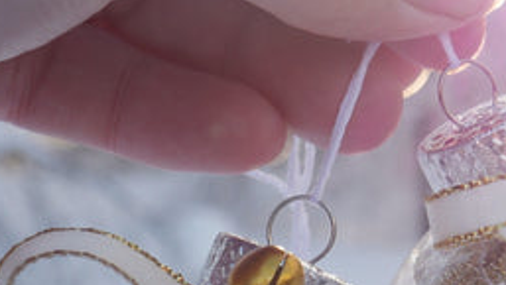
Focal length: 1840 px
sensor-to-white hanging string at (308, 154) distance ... 0.315 meters.
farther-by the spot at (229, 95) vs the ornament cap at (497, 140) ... 0.081 meters.
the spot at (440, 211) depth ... 0.275 meters.
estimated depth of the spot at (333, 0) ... 0.295 meters.
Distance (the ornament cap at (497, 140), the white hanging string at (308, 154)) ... 0.046 meters.
